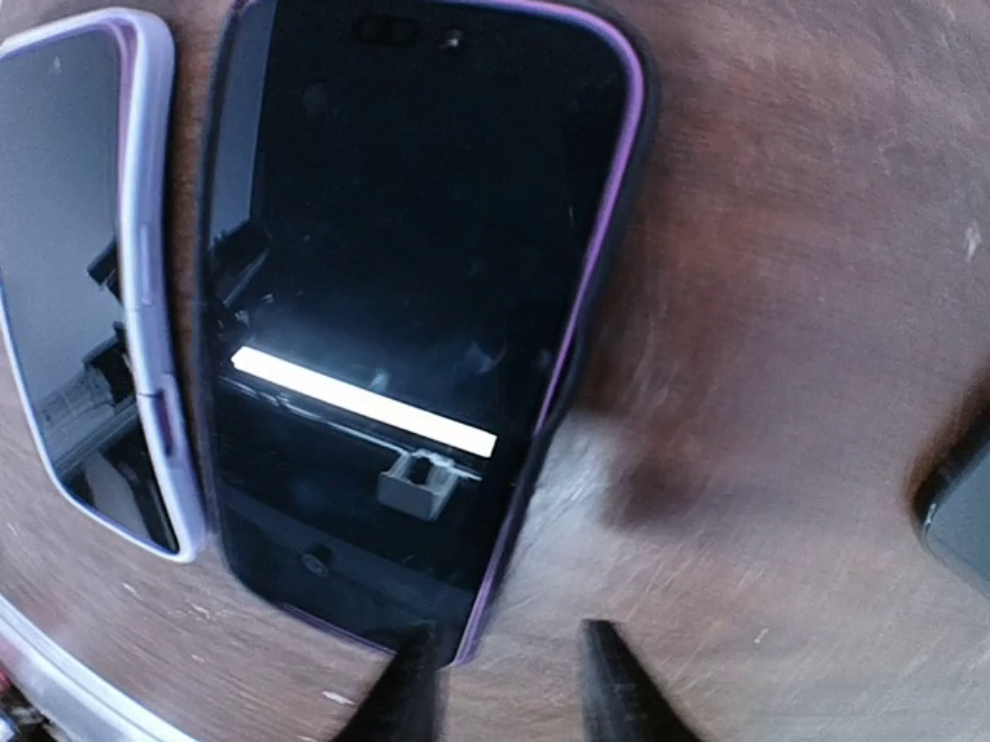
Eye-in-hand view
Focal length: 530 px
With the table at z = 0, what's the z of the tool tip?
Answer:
roughly 2.6 cm
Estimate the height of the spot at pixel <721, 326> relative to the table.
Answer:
roughly 0.0 cm
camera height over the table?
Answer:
roughly 8.8 cm
